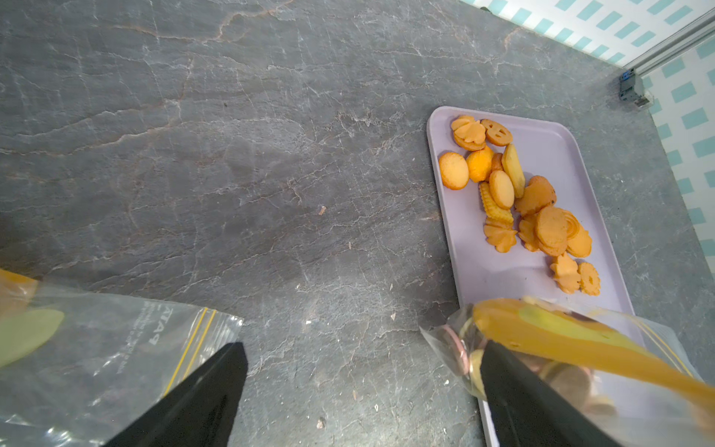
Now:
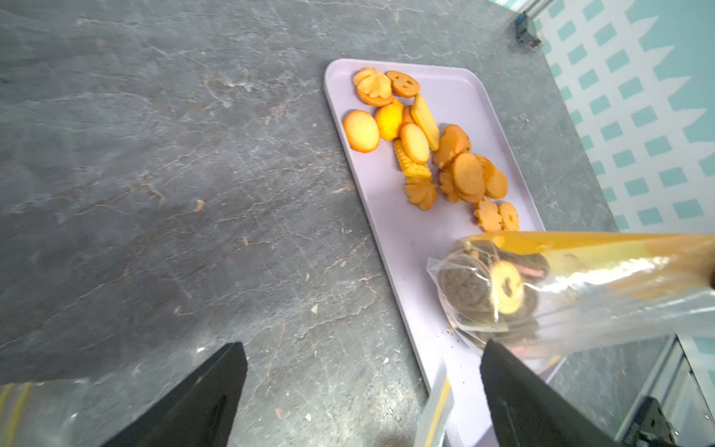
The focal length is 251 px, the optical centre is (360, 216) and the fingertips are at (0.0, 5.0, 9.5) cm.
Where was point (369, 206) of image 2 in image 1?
[451, 238]
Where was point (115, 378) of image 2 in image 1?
[254, 325]
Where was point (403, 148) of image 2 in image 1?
[489, 192]
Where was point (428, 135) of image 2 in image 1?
[514, 183]
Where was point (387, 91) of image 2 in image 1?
[481, 138]
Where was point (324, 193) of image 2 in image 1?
[413, 218]
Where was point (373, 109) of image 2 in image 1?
[465, 152]
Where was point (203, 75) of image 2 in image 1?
[338, 110]
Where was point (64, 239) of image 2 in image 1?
[241, 217]
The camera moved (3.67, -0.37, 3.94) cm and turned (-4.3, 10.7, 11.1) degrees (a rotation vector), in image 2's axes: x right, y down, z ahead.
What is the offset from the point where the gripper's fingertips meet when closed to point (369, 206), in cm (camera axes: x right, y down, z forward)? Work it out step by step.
Match in image 1: (451, 238)
Lens distortion: small
With the camera's turn undone = (451, 238) rotated by (4.3, -10.7, -11.1) degrees = (402, 206)
Shift in x = 402 − 369 = 33 px
Pixels from centre = 402 − 360 = 42 px
Depth = (focal length × move right − pixels from centre × move ahead) ÷ shift = (251 × 3.67 − 42 × 3.94) ÷ 33 = (921.17 − 165.48) ÷ 33 = 755.69 ÷ 33 = 22.9 cm
Right of the camera = (x − centre x) × depth ÷ focal length = (369 − 360) × 22.9 ÷ 251 = 0.8 cm
Down from the camera = (y − centre y) × depth ÷ focal length = (206 − 216) × 22.9 ÷ 251 = -0.9 cm
Offset = (right, down, depth) − fingertips = (0.8, -0.9, 22.9) − (0.0, 5.0, 9.5) = (0.8, -5.9, 13.4) cm
Would closing now pinch that exact spot? no
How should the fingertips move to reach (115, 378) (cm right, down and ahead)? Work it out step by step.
Match in image 1: (254, 325)
Lens distortion: small
With the camera's turn undone = (254, 325) rotated by (4.3, -10.7, -11.1) degrees = (222, 336)
Shift in x = 222 − 115 = 107 px
Pixels from centre = 222 − 360 = -138 px
Depth = (focal length × move right − pixels from centre × move ahead) ÷ shift = (251 × 3.67 − (-138) × 3.94) ÷ 107 = (921.17 − (-543.72)) ÷ 107 = 1464.89 ÷ 107 = 13.7 cm
Right of the camera ≈ -13.5 cm
Down from the camera ≈ 8.4 cm
Offset = (right, down, depth) − fingertips = (-13.5, 8.4, 13.7) − (0.0, 5.0, 9.5) = (-13.5, 3.4, 4.2) cm
Would closing now pinch that exact spot? no
